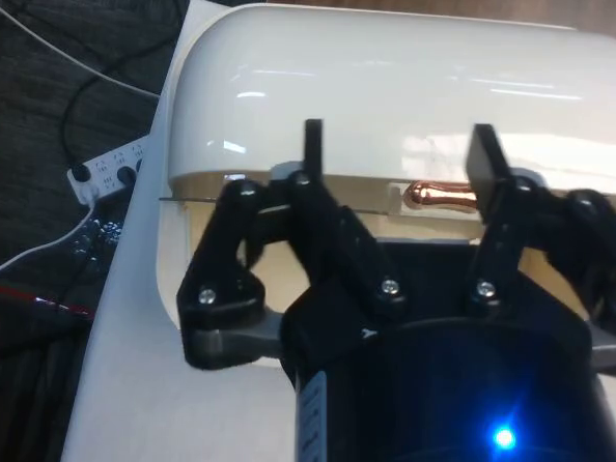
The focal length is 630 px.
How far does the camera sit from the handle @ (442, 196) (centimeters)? 33.5 cm
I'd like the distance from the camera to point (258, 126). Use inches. 14.1 in
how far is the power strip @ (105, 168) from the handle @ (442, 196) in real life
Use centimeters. 117.2 cm
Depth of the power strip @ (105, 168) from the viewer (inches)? 54.4 in
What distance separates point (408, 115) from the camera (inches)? 14.5 in
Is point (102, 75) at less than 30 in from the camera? no
